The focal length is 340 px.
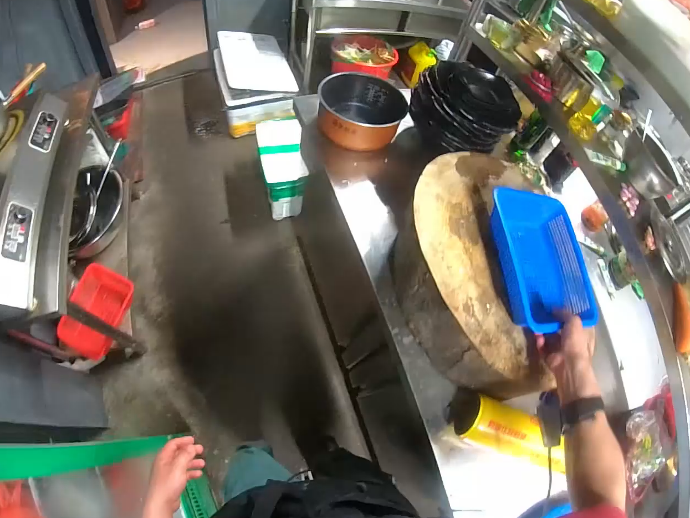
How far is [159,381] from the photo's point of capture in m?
1.290

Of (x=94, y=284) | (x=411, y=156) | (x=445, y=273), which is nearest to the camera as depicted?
(x=445, y=273)

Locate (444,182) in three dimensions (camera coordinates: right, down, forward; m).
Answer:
(0.197, -0.153, 0.643)

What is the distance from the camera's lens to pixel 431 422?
0.602m

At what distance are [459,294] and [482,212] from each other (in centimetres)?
19.8

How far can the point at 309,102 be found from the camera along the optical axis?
90.8cm

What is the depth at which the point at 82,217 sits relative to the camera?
1.166m

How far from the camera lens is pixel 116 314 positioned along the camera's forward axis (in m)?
1.164

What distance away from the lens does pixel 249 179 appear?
1.746 meters

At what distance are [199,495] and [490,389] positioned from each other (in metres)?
1.011

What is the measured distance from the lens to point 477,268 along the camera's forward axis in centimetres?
57.2

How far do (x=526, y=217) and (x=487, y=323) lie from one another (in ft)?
0.861

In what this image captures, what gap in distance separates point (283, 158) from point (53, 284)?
3.667ft

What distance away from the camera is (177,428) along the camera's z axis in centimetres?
121.6

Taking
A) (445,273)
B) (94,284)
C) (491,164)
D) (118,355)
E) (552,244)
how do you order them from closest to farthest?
1. (445,273)
2. (552,244)
3. (491,164)
4. (94,284)
5. (118,355)

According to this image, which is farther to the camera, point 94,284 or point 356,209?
point 94,284

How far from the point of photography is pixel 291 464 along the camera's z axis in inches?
46.25

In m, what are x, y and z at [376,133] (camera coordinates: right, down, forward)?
(0.082, -0.318, 0.819)

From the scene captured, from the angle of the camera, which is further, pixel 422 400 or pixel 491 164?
pixel 491 164

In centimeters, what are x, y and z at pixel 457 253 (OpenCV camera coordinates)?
(19.6, -1.1, 57.4)

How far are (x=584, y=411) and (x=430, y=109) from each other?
2.393ft

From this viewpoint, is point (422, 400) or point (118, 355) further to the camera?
point (118, 355)

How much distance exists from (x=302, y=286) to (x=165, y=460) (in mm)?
1176
